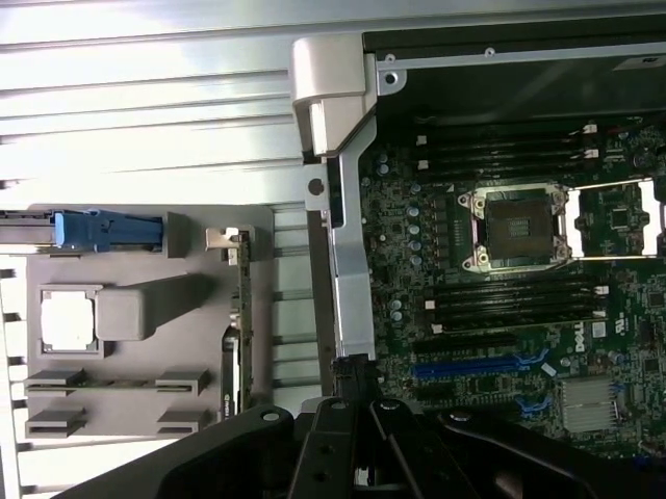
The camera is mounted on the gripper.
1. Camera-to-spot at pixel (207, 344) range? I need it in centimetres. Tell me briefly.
About 36.5cm.
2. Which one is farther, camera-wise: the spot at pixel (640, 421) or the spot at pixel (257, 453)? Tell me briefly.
I'd go with the spot at pixel (640, 421).
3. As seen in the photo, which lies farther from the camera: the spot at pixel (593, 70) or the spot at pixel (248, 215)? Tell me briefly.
The spot at pixel (248, 215), I'd say.
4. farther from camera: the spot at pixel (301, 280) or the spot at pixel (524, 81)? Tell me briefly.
The spot at pixel (301, 280) lies farther out.
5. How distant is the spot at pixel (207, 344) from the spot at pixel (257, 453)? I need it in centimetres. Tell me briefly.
I get 28.8cm.
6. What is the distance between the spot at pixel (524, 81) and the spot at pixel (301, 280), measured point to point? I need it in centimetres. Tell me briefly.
About 22.9cm.
